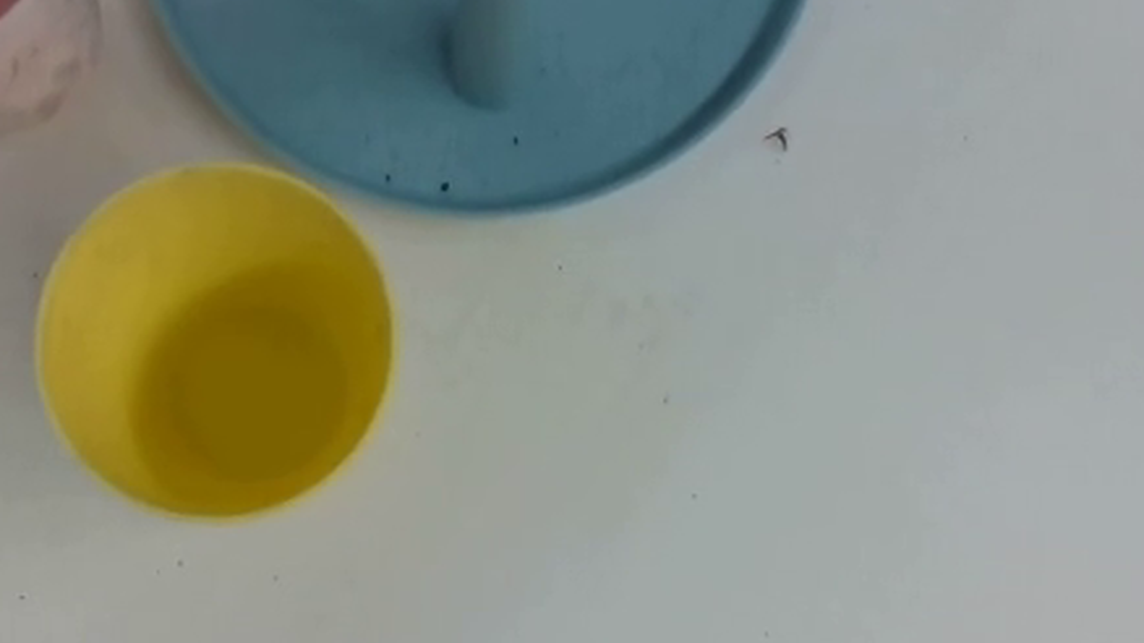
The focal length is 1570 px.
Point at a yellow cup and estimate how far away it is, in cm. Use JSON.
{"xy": [215, 309], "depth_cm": 42.5}
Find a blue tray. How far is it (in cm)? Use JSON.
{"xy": [314, 40], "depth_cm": 44.8}
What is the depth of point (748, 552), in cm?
42.6
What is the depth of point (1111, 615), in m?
0.426
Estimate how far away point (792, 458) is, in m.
0.431
